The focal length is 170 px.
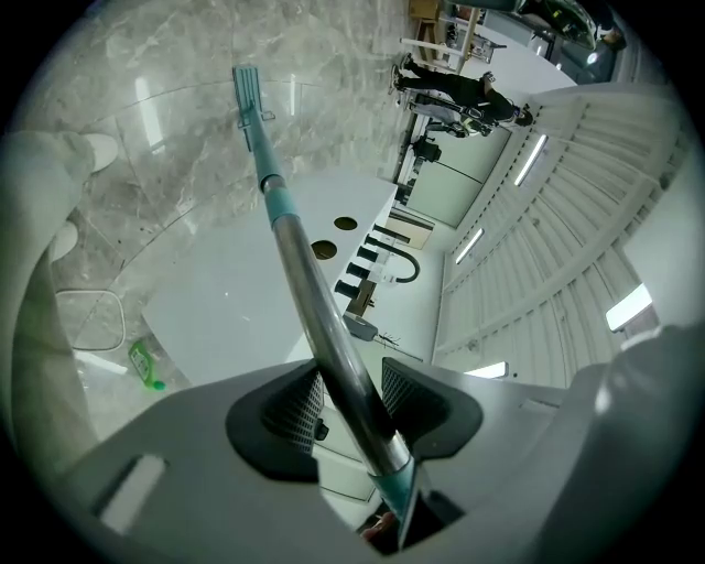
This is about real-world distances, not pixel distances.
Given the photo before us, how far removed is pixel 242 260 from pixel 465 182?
18.574ft

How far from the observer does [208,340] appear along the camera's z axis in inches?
13.69

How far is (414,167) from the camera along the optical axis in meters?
4.11

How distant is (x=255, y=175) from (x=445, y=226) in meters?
5.68

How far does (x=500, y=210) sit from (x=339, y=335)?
4.98m

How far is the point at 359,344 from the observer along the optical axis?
3535mm

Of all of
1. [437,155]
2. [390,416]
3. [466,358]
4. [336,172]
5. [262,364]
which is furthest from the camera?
[437,155]

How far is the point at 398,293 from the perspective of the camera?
4.34m

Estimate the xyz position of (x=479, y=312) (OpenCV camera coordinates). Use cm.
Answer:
(250.0, 64.3, 277.7)

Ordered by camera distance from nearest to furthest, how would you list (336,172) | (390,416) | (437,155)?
(390,416) < (336,172) < (437,155)

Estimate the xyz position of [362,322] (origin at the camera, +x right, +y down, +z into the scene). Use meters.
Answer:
(0.215, 0.880, 3.367)

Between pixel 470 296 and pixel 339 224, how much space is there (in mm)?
3823

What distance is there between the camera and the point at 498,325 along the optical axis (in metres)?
2.06

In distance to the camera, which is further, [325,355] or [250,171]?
[250,171]

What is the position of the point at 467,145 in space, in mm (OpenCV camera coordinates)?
(2997, -3494, 3108)

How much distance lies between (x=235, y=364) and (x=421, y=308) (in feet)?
14.55

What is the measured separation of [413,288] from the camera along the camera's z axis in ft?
14.79

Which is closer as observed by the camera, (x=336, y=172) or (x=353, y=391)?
(x=353, y=391)

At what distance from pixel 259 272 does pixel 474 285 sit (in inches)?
164.95

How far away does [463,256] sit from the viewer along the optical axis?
379.1 centimetres

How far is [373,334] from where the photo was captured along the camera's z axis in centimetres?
329.6

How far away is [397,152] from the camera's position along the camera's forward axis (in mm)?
3201

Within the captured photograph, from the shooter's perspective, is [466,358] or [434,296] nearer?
[466,358]
